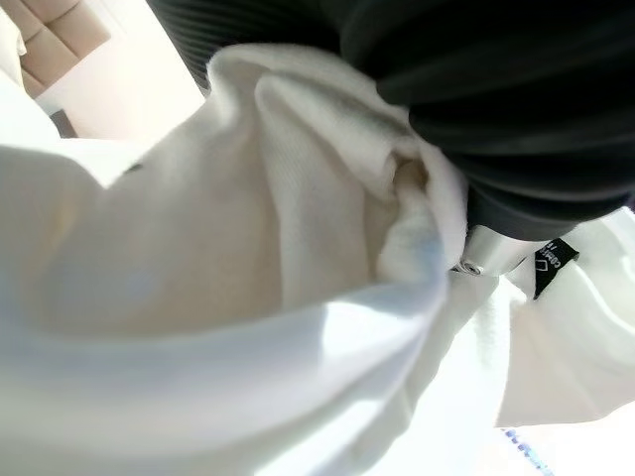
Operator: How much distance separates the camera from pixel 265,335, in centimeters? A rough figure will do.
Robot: ~8 cm
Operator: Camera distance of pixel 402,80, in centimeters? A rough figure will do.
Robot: ~10 cm
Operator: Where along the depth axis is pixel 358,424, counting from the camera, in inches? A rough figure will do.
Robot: ~3 in
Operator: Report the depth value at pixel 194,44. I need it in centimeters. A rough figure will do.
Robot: ~7 cm
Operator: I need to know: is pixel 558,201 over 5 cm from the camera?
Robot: yes
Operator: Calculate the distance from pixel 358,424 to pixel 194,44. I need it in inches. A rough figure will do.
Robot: ~4 in
